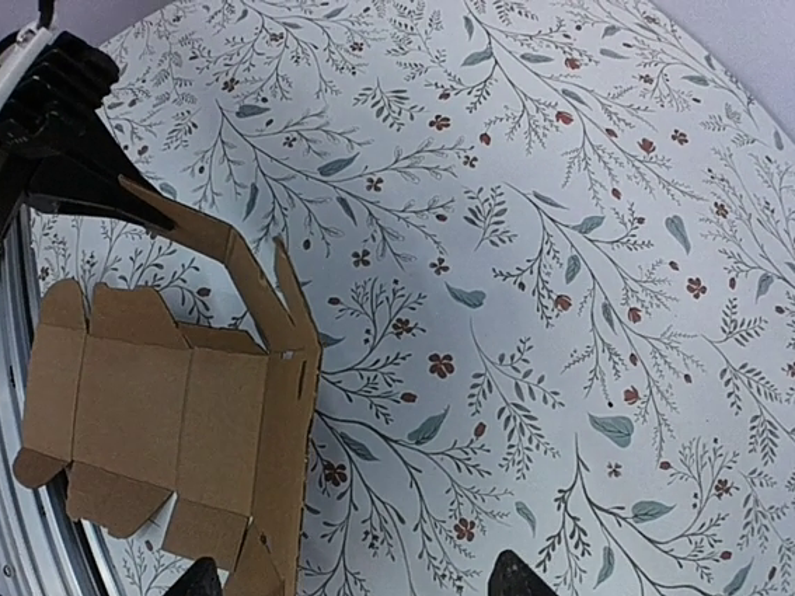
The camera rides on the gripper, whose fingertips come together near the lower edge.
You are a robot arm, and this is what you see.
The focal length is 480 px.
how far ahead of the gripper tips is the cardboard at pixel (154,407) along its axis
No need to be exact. 20 cm
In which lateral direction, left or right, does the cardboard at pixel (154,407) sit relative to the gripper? Left
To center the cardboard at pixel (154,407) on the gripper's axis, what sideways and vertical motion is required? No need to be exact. 14 cm left / 9 cm down
